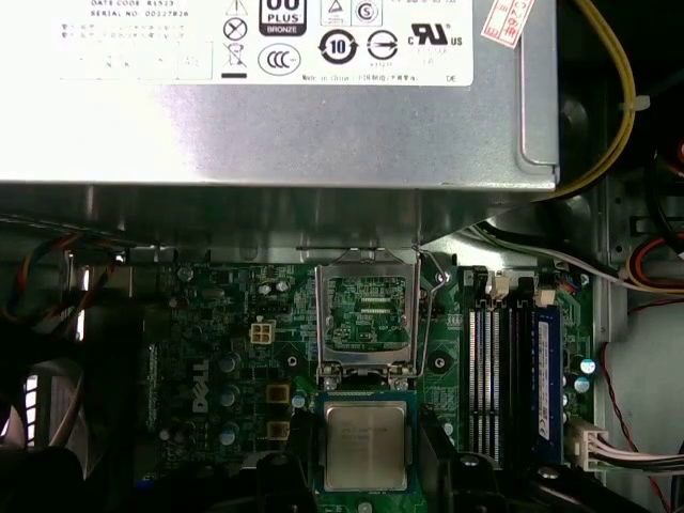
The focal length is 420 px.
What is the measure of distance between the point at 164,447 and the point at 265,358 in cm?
6.7

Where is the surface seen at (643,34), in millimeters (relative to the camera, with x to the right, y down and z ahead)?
(139, -105, 193)

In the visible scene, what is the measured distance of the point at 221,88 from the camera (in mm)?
77

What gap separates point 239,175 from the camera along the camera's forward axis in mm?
77

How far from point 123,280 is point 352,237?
4.14 inches

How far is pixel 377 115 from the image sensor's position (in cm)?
7.8

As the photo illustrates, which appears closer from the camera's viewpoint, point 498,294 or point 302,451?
point 302,451

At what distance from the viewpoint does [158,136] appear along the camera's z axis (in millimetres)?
77

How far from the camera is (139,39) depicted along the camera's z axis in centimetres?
7.7

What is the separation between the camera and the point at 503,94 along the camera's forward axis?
7.8 centimetres

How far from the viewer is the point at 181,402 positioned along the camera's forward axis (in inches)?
8.42

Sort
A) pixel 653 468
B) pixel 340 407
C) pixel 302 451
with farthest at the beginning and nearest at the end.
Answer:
pixel 653 468 > pixel 340 407 > pixel 302 451

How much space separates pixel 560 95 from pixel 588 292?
0.110 meters

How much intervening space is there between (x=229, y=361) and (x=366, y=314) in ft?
0.242

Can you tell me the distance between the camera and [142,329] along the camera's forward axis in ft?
0.609

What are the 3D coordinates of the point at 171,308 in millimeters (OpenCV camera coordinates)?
(-87, 24, 213)

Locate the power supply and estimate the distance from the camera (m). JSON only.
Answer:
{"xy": [268, 96], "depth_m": 0.077}

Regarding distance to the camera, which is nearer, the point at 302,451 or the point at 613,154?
the point at 302,451
